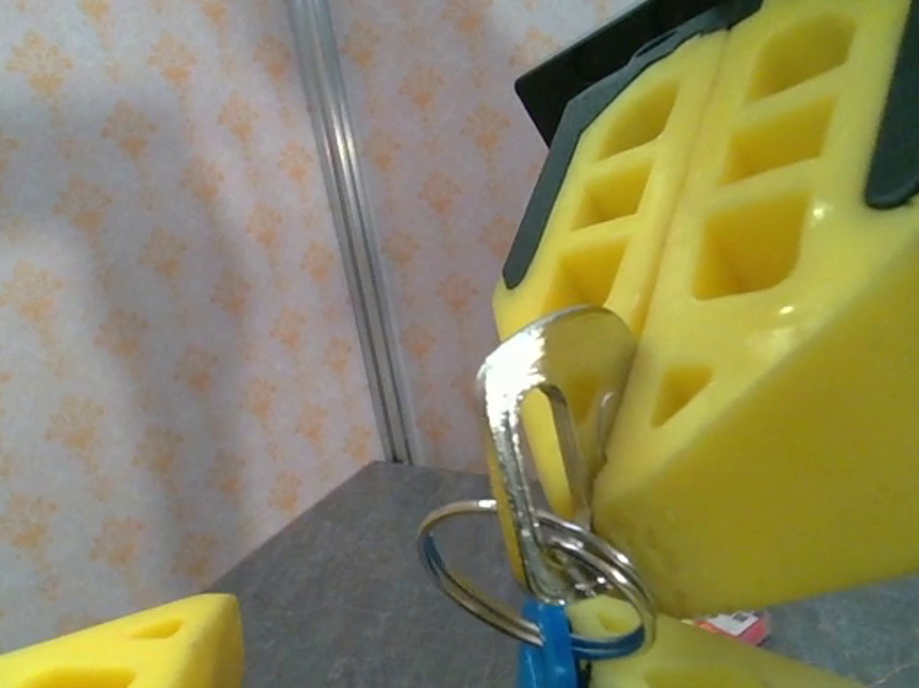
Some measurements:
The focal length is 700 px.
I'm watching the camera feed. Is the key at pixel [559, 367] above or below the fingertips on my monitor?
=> above
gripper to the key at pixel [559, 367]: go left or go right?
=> right
